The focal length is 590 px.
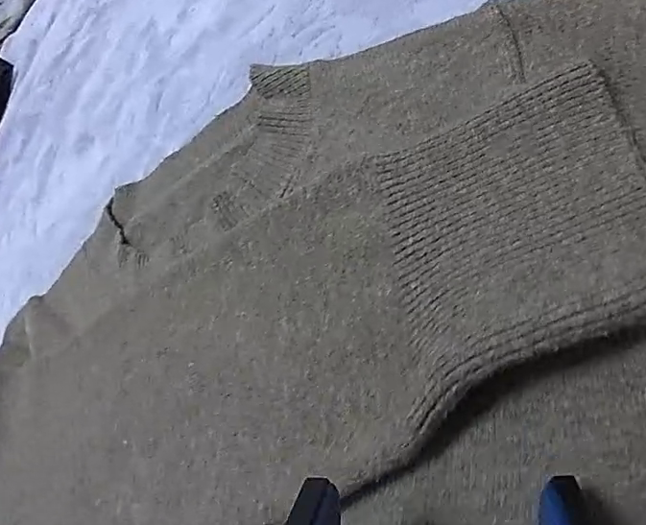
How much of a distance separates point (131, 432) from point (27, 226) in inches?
10.59

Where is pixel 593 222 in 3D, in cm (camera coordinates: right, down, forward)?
(6.4, -1.1, 13.1)

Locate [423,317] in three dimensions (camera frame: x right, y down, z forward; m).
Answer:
(0.027, 0.014, 0.155)

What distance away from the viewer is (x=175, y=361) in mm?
230

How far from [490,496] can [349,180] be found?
11.2cm

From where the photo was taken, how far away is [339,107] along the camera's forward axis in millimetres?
210

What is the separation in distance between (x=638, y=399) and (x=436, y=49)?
132mm

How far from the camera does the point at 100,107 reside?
407 mm

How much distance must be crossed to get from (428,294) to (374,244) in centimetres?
2.8

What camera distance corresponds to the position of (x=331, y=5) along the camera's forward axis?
0.242 m

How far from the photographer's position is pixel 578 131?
5.60 inches

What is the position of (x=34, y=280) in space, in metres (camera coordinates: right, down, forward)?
(-0.208, 0.006, 0.387)

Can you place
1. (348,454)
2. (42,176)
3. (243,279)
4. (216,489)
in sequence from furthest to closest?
(42,176)
(243,279)
(216,489)
(348,454)

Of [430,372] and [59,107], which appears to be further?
[59,107]

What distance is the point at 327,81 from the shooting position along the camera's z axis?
8.53 inches

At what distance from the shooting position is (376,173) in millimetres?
188

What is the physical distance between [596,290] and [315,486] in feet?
0.249

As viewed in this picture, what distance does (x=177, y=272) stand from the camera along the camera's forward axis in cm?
24.9

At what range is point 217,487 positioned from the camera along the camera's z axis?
0.614 ft

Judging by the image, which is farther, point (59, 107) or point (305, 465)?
point (59, 107)

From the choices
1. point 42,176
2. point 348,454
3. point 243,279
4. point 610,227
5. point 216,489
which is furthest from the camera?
point 42,176

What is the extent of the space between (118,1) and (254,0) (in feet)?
0.937

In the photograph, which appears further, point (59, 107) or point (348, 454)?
point (59, 107)
